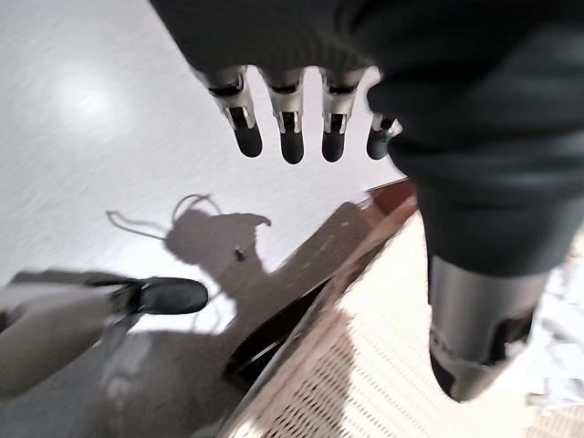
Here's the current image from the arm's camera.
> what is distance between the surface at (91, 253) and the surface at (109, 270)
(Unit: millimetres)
approx. 40 millimetres
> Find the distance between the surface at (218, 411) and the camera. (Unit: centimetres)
approx. 50.3 centimetres
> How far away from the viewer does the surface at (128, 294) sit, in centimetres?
approx. 41.1 centimetres
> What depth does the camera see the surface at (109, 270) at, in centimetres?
approx. 47.9 centimetres
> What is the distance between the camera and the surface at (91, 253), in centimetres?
approx. 47.2 centimetres
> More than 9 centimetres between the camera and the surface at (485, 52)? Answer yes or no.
no
